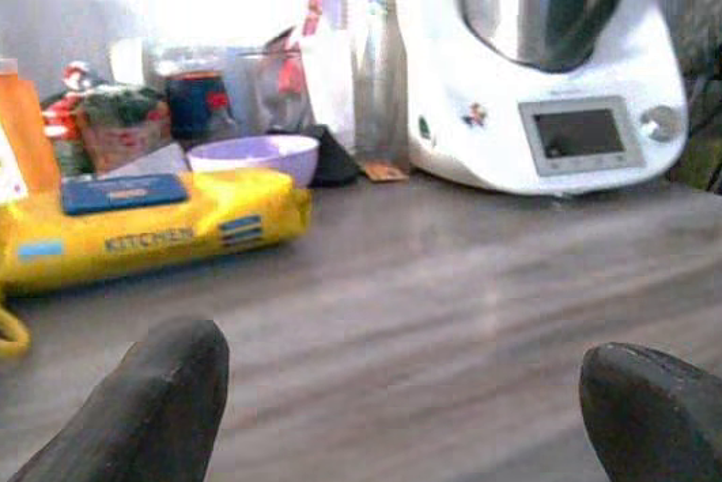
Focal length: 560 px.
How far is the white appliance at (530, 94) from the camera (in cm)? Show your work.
Actual size ≈ 29.2 cm
Opposite edges: (408, 94), (684, 94)
Apparent size = 684 - 408 = 276 px
Distance = focal length * actual size / apparent size = 560 * 29.2 / 276 = 59.2 cm
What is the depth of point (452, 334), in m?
0.335
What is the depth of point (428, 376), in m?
0.297
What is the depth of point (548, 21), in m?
0.550
